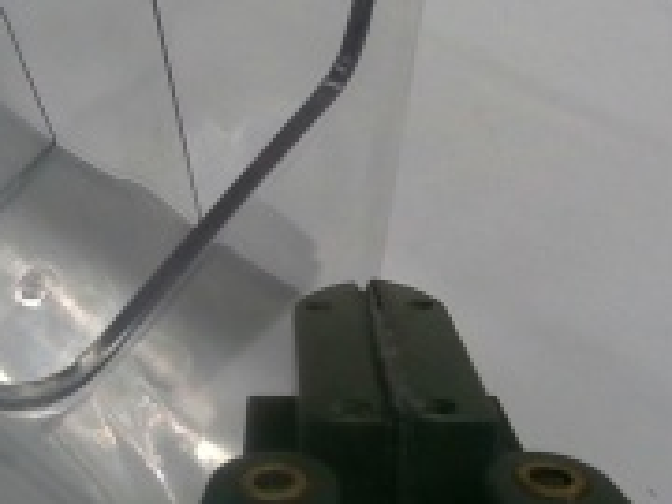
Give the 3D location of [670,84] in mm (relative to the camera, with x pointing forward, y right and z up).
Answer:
(194, 77, 38)

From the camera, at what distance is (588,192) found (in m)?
0.177

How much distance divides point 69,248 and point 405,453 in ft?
0.359

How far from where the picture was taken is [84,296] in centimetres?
15.9

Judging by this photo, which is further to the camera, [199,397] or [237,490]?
[199,397]

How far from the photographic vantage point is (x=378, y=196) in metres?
0.176

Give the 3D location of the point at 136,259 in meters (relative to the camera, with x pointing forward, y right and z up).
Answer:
(0.164, -0.041, -0.002)

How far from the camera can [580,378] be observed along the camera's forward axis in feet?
0.506

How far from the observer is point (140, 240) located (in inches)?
6.58

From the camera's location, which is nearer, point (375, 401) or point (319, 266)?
point (375, 401)

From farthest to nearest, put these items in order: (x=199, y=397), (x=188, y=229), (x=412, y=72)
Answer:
(x=412, y=72), (x=188, y=229), (x=199, y=397)

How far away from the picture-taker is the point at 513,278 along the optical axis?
6.51 inches

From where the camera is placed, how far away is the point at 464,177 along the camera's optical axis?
17.8 cm

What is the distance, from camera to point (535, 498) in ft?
0.226

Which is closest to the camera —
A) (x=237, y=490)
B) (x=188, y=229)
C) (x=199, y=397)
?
(x=237, y=490)

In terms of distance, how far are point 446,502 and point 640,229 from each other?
0.370ft

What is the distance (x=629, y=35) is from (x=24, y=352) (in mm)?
156

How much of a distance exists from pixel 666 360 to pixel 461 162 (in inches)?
2.30

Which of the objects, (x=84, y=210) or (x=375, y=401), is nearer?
(x=375, y=401)

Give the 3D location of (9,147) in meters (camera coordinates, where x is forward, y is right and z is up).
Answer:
(0.179, -0.073, 0.023)

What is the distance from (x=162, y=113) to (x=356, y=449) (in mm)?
128

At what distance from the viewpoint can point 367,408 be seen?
0.080 m

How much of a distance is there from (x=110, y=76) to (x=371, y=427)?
14.1 centimetres
